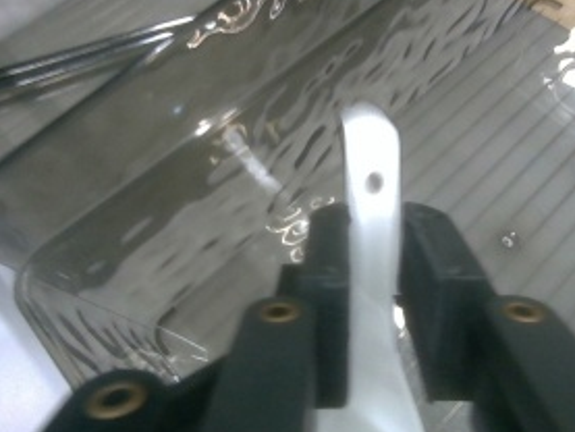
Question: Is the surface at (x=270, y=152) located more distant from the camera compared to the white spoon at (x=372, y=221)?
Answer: yes

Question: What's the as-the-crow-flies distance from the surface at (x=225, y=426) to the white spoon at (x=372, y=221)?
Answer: approx. 5.7 cm

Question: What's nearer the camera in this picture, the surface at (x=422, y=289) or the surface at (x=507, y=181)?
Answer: the surface at (x=422, y=289)

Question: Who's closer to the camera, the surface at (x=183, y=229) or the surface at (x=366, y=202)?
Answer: the surface at (x=366, y=202)

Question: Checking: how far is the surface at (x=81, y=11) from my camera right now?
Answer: approx. 25.5 cm

